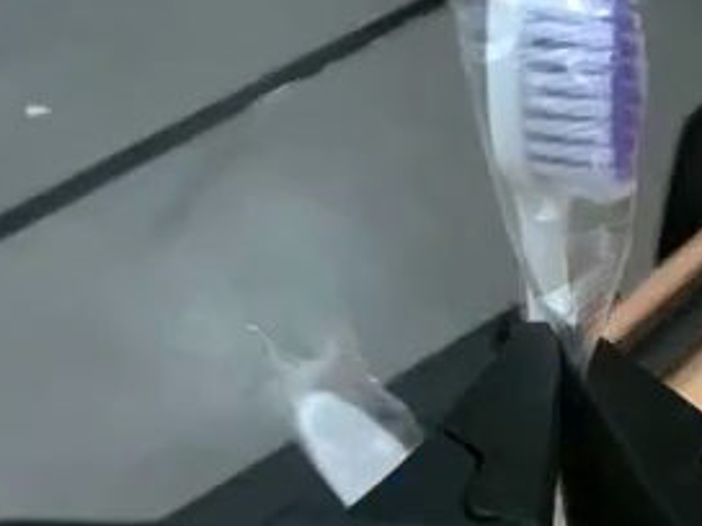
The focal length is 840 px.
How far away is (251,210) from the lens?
1.615 metres

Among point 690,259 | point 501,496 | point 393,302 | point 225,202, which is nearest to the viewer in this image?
point 501,496

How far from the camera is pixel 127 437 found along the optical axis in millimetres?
1330

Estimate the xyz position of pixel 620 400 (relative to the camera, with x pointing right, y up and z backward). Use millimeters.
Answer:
(26, -13, -79)

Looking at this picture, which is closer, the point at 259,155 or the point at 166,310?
the point at 166,310

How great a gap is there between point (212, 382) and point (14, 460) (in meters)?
0.299

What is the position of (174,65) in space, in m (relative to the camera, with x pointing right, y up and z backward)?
(-0.391, 0.448, -1.935)

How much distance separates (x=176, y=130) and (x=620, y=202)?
69.38 inches

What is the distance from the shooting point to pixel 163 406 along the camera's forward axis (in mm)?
1356

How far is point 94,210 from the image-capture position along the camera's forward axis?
165.9 centimetres

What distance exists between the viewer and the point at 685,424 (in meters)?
0.074

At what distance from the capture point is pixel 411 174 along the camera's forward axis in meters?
1.633

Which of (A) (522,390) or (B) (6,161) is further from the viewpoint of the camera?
(B) (6,161)

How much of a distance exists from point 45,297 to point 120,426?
320 millimetres

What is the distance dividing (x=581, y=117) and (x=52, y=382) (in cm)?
142.6

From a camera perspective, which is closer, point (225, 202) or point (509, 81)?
point (509, 81)

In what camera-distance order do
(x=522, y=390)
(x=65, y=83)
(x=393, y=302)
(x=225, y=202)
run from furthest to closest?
1. (x=65, y=83)
2. (x=225, y=202)
3. (x=393, y=302)
4. (x=522, y=390)

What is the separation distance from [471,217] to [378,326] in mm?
293

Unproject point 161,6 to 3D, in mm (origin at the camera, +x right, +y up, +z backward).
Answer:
(-458, 633, -2101)

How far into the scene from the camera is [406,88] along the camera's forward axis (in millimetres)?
1803

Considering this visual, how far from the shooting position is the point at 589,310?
98 mm

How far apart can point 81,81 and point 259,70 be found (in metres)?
0.391

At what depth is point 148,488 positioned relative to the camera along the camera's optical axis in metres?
1.272
